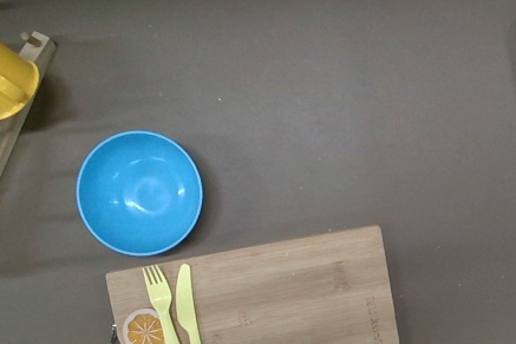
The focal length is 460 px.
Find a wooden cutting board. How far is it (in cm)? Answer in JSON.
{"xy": [298, 319], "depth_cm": 54.6}
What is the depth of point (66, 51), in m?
0.53
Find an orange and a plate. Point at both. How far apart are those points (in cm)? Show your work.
Orange: at (142, 329), depth ≈ 53.5 cm
Plate: at (139, 193), depth ≈ 53.1 cm
Offset in the image plane ≈ 15.9 cm
Depth offset = 53.5 - 53.1 = 0.4 cm
Distance = √(offset in the image plane² + depth offset²) = √(15.9² + 0.4²) = 15.9 cm
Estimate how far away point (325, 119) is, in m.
0.55
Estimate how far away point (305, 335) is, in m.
0.55
